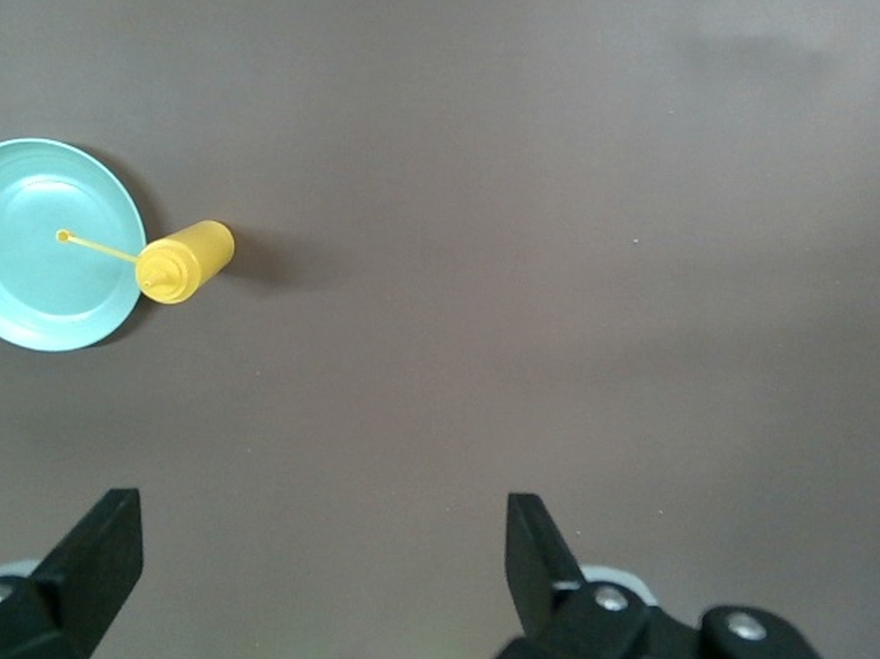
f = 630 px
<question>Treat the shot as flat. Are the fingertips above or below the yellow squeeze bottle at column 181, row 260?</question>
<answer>In the shot, the fingertips are below the yellow squeeze bottle at column 181, row 260.</answer>
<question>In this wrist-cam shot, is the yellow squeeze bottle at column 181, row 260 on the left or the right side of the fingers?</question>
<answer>Left, that's it.</answer>
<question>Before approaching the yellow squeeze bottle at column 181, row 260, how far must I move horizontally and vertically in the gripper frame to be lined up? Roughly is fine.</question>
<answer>Move the gripper 12 cm left and 4 cm up.</answer>
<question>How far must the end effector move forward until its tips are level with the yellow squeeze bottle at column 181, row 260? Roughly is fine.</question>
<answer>Around 29 cm forward.</answer>
